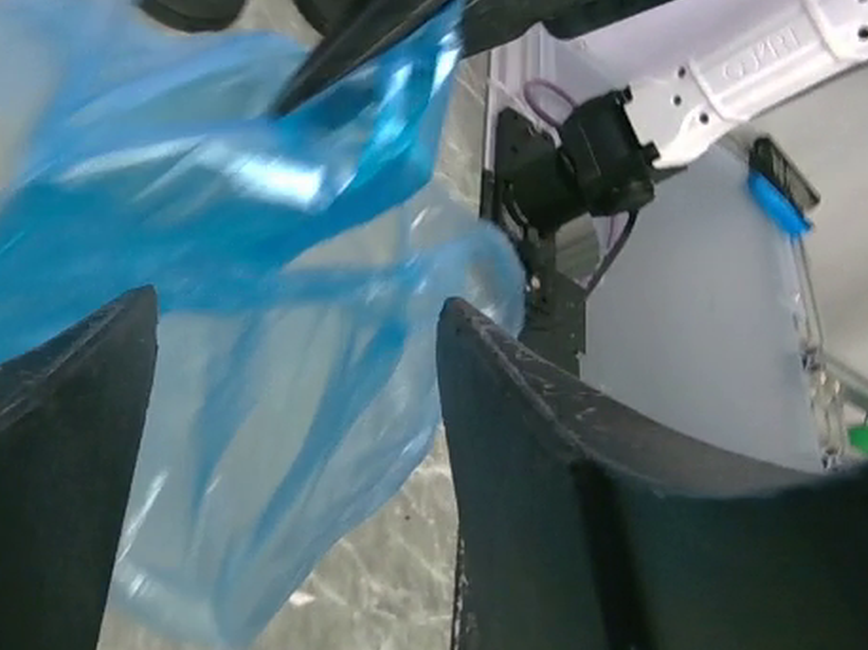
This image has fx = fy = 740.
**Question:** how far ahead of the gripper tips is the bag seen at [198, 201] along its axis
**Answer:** Approx. 0.7 inches

